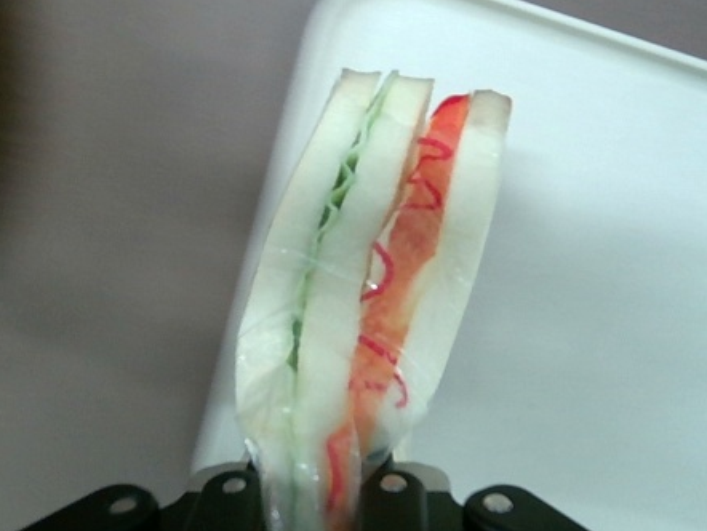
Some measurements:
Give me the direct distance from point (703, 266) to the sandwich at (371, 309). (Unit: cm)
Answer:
approx 19.2 centimeters
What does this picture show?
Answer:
It shows a black gripper with a plastic-wrapped sandwich, in front of a white tray on a grey surface.
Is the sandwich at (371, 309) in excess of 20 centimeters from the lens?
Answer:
no
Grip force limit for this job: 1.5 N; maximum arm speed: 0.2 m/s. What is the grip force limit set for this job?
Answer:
1.5 N
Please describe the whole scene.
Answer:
A sandwich in clear plastic wrap is held upright in the image between two black gripper fingers at the bottom edge. It has pale bread with a green layer and an orange-red layer, and there are red squiggly marks along it. Behind it are a white tray with a raised rim and a plain grey surface.
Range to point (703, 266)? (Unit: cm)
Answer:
Maybe 25.8 centimeters.
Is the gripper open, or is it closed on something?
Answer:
It is closed on the lower end of the item between its fingers.
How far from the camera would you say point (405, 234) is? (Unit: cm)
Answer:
Somewhere near 14.0 centimeters.
